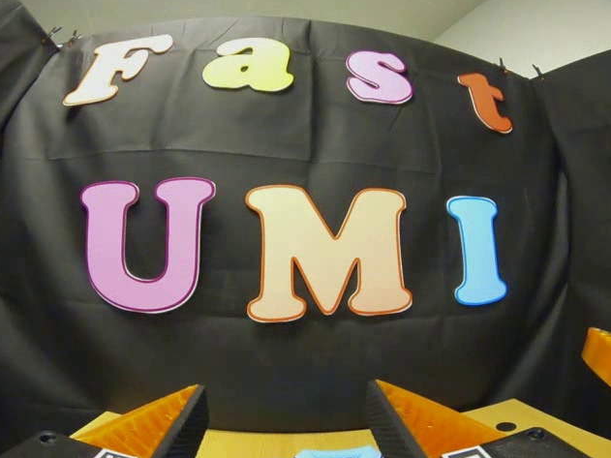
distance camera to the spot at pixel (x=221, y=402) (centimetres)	52.6
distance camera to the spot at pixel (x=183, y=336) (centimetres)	53.8
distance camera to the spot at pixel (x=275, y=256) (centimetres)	58.4
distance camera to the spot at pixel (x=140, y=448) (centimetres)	6.6
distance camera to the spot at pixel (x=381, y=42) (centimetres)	81.9
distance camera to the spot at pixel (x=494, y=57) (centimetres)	88.2
